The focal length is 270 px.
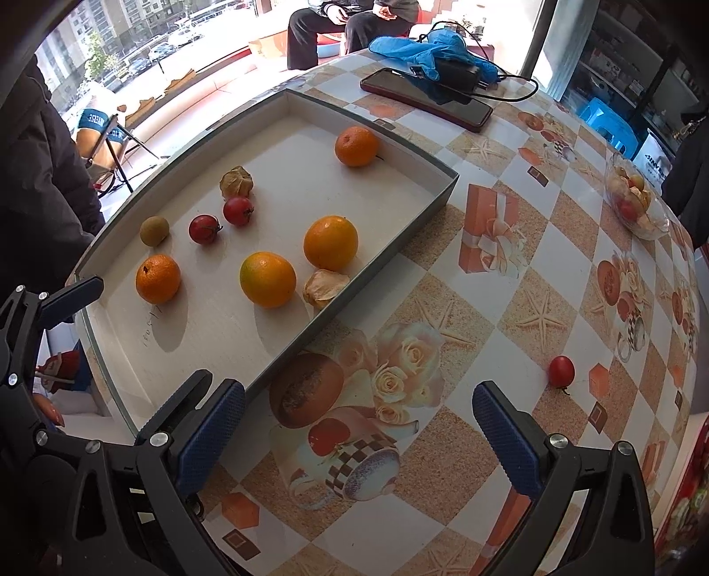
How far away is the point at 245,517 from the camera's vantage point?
5.21 inches

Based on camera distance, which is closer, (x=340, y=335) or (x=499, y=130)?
(x=340, y=335)

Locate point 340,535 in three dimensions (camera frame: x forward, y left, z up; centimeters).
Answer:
(13.1, 1.1, -15.2)

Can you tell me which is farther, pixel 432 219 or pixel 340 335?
pixel 432 219

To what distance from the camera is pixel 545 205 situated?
8.30 inches

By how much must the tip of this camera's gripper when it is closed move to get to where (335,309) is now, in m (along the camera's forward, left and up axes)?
(0.034, 0.014, 0.033)

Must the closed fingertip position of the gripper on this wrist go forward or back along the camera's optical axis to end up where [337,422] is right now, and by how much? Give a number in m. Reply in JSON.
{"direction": "forward", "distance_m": 0.027}

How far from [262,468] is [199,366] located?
0.08 meters

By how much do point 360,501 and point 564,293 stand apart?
223 mm

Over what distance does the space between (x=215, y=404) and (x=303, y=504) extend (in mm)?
109

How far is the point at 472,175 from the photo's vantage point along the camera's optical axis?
0.22 m

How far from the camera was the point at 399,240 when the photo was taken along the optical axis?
0.556 ft

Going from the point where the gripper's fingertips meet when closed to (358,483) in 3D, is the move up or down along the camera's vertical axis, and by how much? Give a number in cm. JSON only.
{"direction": "down", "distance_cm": 7.6}

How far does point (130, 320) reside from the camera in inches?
6.73

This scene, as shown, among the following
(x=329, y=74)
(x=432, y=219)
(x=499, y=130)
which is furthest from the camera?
(x=329, y=74)

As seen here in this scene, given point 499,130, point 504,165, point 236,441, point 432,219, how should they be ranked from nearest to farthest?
point 236,441
point 432,219
point 504,165
point 499,130

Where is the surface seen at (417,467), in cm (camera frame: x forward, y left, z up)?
(14.7, -3.8, -10.3)

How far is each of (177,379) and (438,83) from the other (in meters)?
0.43

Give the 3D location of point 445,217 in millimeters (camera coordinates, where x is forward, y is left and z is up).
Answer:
(203, -70, 68)

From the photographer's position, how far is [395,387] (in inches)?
6.43

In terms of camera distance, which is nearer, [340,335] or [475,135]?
[340,335]

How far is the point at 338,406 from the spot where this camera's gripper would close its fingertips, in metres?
0.04

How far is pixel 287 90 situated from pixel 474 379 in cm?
31.4

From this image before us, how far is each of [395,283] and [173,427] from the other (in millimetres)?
155

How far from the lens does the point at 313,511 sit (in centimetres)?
13.7

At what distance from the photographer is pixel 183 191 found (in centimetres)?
21.1

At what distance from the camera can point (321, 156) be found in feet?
0.72
